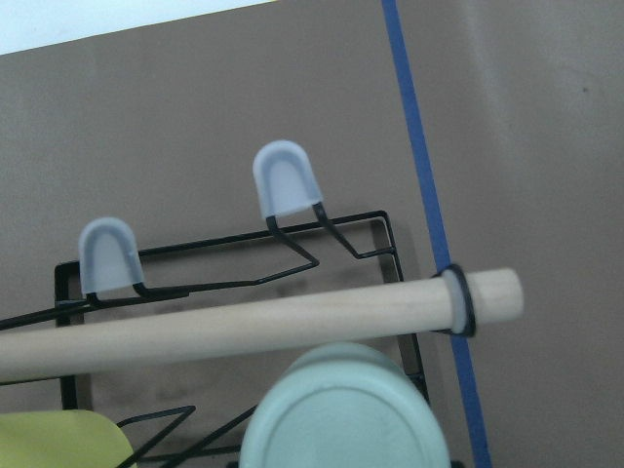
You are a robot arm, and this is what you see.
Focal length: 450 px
the rod at column 244, row 328 ↔ the spot at pixel column 524, row 451 distance - 9.3 inches
